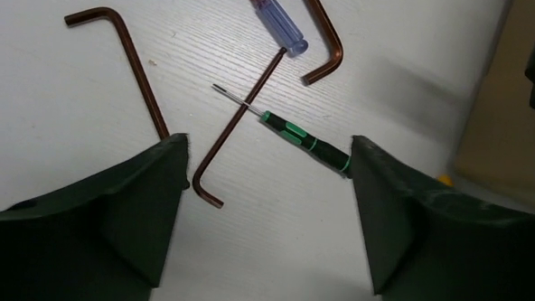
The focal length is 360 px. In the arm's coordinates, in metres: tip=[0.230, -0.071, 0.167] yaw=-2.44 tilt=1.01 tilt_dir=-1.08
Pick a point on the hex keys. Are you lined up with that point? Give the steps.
Hex keys: at (231, 126)
Going straight down, the gripper lands at: (217, 137)
Gap right in the picture ~ 0.011 m
Gap up in the picture ~ 0.009 m
Picture right, in the arm's axes = (cos(yaw), sin(yaw)) = (cos(-2.44), sin(-2.44)) = (-0.764, -0.645)
Picture up, in the arm's axes = (-sin(yaw), cos(yaw)) = (0.645, -0.764)
Move = gap right * picture right + gap up * picture up = 0.011 * (-0.764, -0.645) + 0.009 * (0.645, -0.764) = (-0.003, -0.014) m
New position = tip + move = (0.230, -0.071) + (-0.003, -0.014) = (0.227, -0.085) m
Distance to move = sqrt((-0.003)**2 + (-0.014)**2) = 0.014 m
Lined up (within 0.02 m)? 0.014 < 0.02, so yes
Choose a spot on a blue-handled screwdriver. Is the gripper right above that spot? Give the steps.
Blue-handled screwdriver: at (274, 22)
Going straight down, the gripper lands at: (217, 137)
Gap right in the picture ~ 0.045 m
Gap up in the picture ~ 0.100 m
Picture right, in the arm's axes = (cos(yaw), sin(yaw)) = (cos(-2.44), sin(-2.44)) = (-0.764, -0.645)
Picture up, in the arm's axes = (-sin(yaw), cos(yaw)) = (0.645, -0.764)
Move = gap right * picture right + gap up * picture up = 0.045 * (-0.764, -0.645) + 0.100 * (0.645, -0.764) = (0.030, -0.105) m
New position = tip + move = (0.230, -0.071) + (0.030, -0.105) = (0.260, -0.176) m
Distance to move = sqrt(0.030**2 + (-0.105)**2) = 0.109 m
Lined up (within 0.02 m)? 0.109 >= 0.02, so no
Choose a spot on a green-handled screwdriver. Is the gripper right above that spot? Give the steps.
Green-handled screwdriver: at (301, 137)
Going straight down, the gripper lands at: (217, 137)
Gap right in the picture ~ 0.070 m
Gap up in the picture ~ 0.000 m
Picture right, in the arm's axes = (cos(yaw), sin(yaw)) = (cos(-2.44), sin(-2.44)) = (-0.764, -0.645)
Picture up, in the arm's axes = (-sin(yaw), cos(yaw)) = (0.645, -0.764)
Move = gap right * picture right + gap up * picture up = 0.070 * (-0.764, -0.645) + 0.000 * (0.645, -0.764) = (-0.053, -0.045) m
New position = tip + move = (0.230, -0.071) + (-0.053, -0.045) = (0.177, -0.116) m
Distance to move = sqrt((-0.053)**2 + (-0.045)**2) = 0.070 m
Lined up (within 0.02 m)? 0.070 >= 0.02, so no
